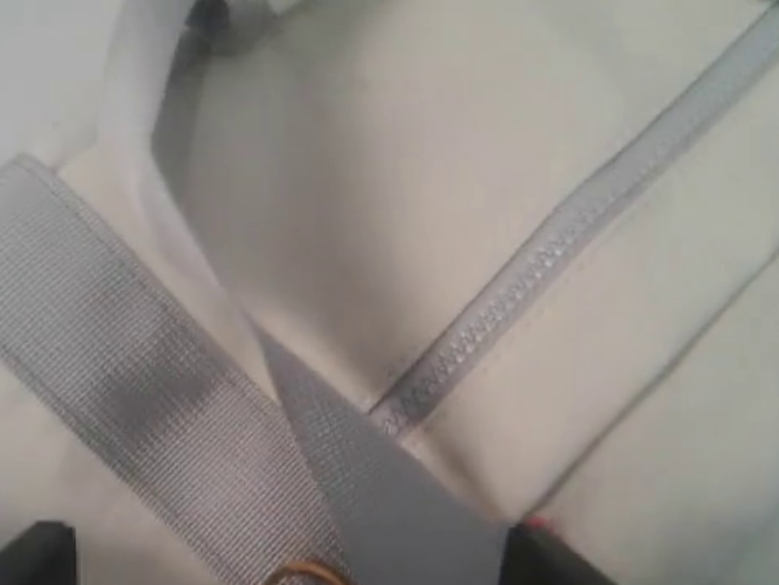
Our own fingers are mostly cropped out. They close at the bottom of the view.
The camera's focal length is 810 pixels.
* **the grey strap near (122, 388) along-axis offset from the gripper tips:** 65 millimeters.
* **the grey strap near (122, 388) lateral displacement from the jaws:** Left by 38 millimeters.
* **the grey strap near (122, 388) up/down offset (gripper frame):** Up by 3 millimeters.
